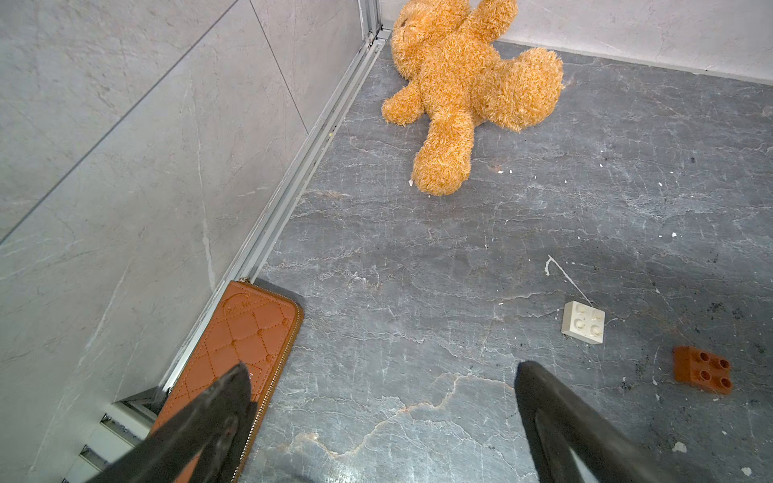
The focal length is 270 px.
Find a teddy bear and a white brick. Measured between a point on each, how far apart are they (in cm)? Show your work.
Teddy bear: pixel (464, 84), depth ≈ 35.8 cm
White brick: pixel (582, 323), depth ≈ 28.4 cm
Difference in the image plane ≈ 29.1 cm
Depth difference = 35.8 − 28.4 = 7.4 cm
Distance = √(difference in the image plane² + depth difference²) = √(29.1² + 7.4²) = 30.0 cm
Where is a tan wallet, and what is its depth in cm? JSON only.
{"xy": [239, 333], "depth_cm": 29.9}
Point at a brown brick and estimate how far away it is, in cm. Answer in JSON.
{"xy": [703, 370], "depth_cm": 25.6}
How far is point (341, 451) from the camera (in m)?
0.28
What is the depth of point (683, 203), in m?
0.35
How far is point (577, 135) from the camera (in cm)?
40.2
